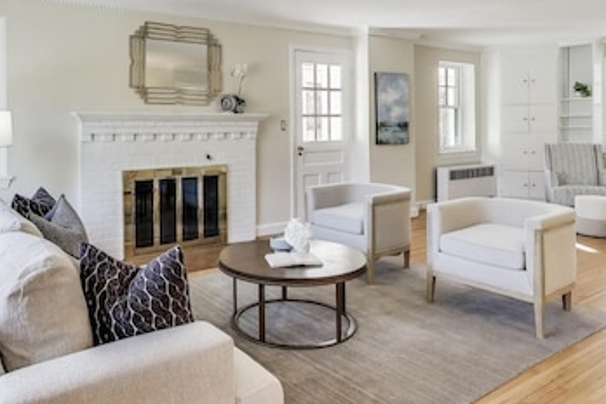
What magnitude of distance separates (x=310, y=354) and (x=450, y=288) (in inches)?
61.9

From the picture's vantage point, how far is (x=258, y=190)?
557 centimetres

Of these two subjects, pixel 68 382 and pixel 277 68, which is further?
pixel 277 68

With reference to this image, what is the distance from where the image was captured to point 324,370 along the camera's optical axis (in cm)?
276

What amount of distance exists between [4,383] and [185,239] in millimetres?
3784

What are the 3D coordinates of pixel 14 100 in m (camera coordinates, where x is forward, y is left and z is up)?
(3.90, 2.38, 0.83)

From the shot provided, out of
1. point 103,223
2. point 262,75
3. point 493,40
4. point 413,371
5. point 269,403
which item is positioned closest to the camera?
point 269,403

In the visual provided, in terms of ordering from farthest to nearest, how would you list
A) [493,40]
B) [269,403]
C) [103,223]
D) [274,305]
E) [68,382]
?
[493,40], [103,223], [274,305], [269,403], [68,382]

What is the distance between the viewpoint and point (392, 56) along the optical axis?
6316 millimetres

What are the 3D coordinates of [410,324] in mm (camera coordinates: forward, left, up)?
(3372, -643, -741)

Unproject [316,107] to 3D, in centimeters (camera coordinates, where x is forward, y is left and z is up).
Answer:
(599, -14, 114)

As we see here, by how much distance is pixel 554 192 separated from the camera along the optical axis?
650 centimetres

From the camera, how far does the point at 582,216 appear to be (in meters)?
5.95

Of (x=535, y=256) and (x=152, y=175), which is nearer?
(x=535, y=256)

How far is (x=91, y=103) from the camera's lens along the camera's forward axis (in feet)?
14.1

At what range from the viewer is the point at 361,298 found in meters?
3.79

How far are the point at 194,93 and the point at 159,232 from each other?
1.41m

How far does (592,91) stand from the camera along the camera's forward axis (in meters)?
7.16

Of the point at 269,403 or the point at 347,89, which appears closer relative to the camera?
the point at 269,403

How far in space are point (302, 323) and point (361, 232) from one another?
1184 mm

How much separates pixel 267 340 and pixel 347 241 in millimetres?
1514

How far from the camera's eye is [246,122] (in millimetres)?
5246

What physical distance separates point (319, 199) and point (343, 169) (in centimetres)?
176
